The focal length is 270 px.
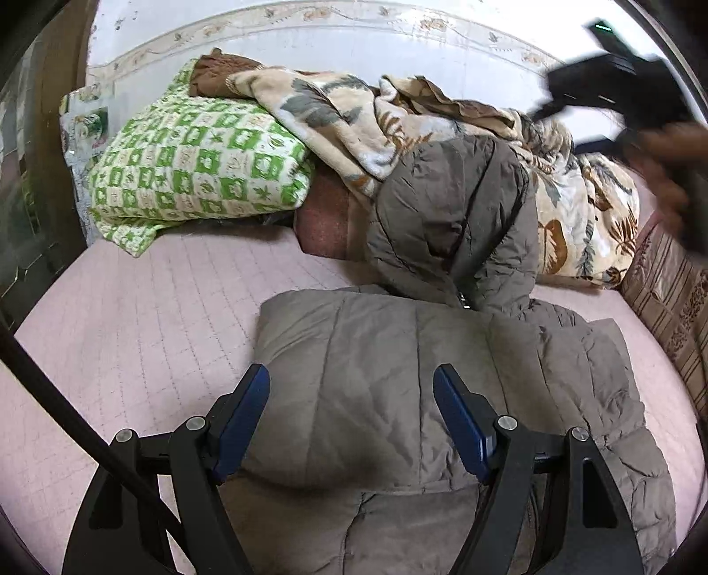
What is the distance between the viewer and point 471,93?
0.522 m

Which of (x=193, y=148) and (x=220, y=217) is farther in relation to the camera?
(x=220, y=217)

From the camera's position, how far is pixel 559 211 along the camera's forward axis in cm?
40.4

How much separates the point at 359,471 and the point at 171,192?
453 millimetres

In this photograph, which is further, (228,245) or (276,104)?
(228,245)

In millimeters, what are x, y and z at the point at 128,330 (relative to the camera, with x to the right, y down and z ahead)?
(-297, 46, 268)

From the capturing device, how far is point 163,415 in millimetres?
198

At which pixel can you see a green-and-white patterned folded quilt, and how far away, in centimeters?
[194,172], 32.7 centimeters

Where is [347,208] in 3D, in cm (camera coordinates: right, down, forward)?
(-1.0, -14.5, 44.1)

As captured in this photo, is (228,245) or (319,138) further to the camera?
(228,245)

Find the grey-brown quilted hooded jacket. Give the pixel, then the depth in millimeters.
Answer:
(398, 398), 178 millimeters

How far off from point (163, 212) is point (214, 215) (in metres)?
0.107

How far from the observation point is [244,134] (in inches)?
12.46

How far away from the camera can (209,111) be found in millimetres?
332

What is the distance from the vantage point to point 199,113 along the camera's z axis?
0.328m

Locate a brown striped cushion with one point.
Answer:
(668,300)

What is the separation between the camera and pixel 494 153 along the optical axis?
0.321 meters

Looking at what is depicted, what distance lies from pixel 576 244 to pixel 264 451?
585 mm

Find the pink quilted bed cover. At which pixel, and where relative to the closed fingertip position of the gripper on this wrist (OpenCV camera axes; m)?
(146,319), offset (-0.277, -0.003, 0.158)

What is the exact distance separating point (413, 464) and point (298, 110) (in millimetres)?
436

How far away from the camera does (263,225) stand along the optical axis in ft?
1.619
